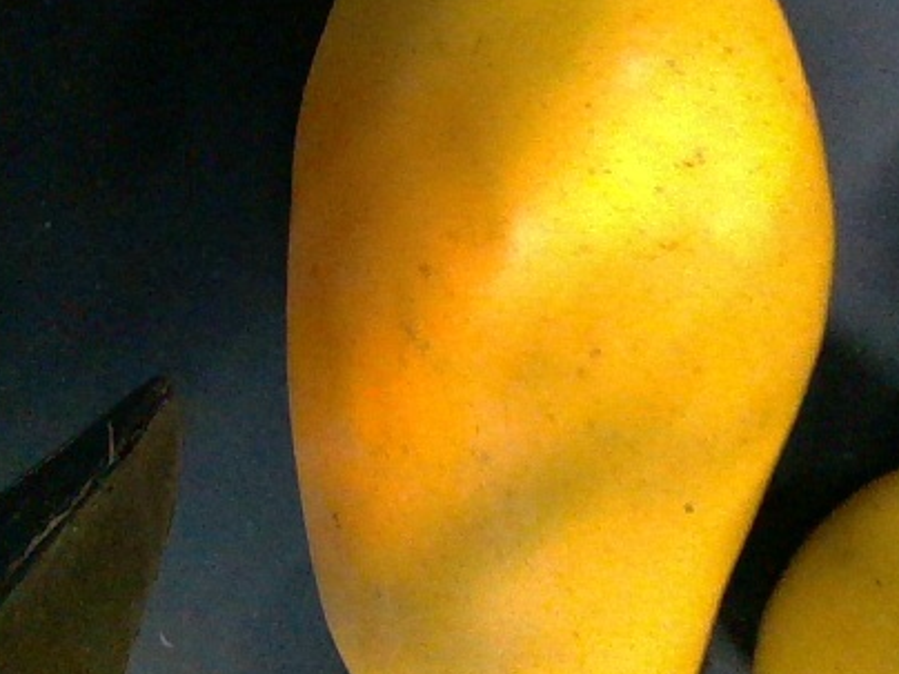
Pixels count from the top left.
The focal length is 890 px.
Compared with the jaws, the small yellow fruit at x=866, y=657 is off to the right.
